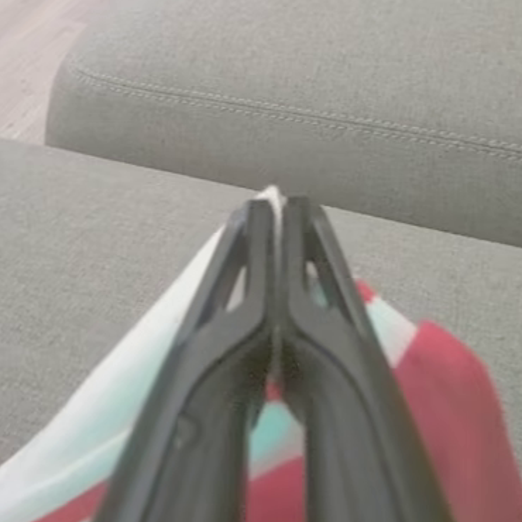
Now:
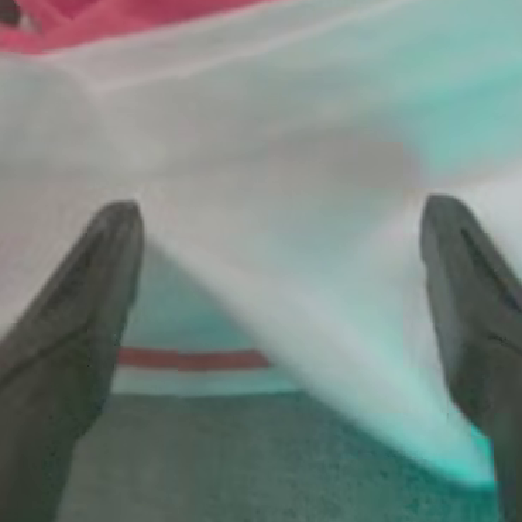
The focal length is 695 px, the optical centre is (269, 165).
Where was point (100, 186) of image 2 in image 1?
out of view
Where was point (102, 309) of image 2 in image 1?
on the gripper
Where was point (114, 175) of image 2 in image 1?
out of view
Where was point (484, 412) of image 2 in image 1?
on the gripper
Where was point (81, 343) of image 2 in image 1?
on the gripper
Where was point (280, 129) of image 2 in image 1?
out of view
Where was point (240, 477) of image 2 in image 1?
out of view
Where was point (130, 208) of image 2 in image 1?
out of view
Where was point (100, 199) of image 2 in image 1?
out of view
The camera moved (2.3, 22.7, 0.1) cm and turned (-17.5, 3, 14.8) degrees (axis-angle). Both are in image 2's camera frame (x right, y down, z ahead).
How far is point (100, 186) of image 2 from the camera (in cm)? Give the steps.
Match in image 1: out of view, so can't triangulate
Depth by eye ≈ 11.3 cm
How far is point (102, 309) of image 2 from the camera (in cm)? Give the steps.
Match in image 1: it moves with the camera, so can't triangulate
Depth by eye ≈ 8.7 cm
